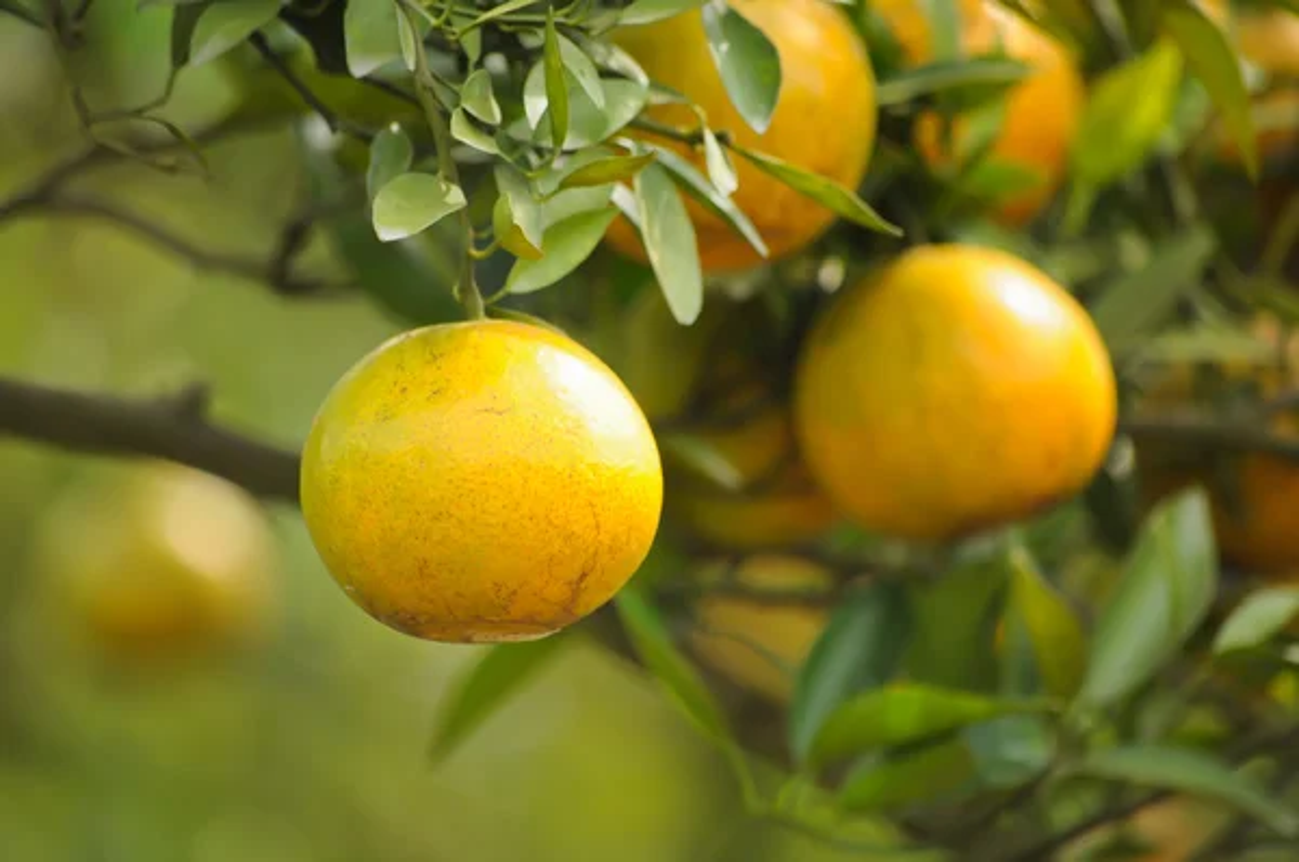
| distance from the ripe orange @ (479, 481) to the green leaf @ (906, 717) | 22.0cm. |
| true width of the ripe orange @ (479, 481) | 7.0cm. |
| the ripe orange @ (479, 481) distance to camera | 53.5cm. |
